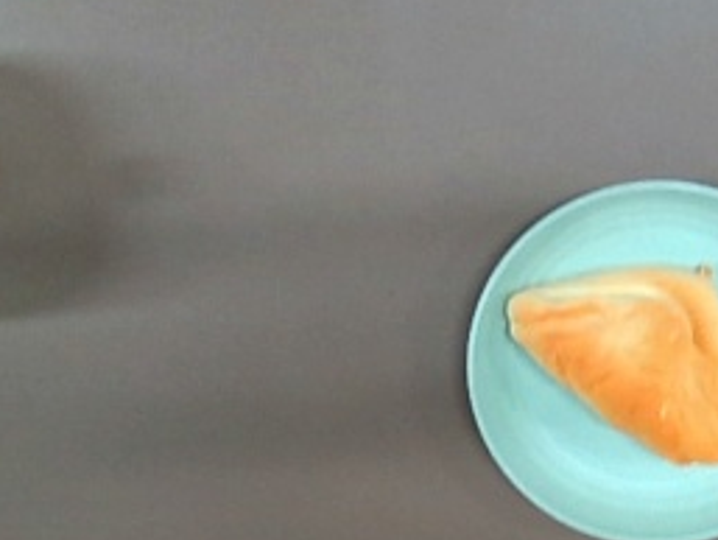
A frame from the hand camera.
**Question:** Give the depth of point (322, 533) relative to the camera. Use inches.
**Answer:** 25.0 inches

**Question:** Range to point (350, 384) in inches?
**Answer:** 24.1 inches

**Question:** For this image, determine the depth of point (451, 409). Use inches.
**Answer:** 23.7 inches

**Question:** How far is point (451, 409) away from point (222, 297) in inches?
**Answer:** 5.6 inches

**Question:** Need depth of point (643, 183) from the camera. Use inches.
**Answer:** 21.7 inches

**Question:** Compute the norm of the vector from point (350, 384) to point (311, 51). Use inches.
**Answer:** 7.2 inches

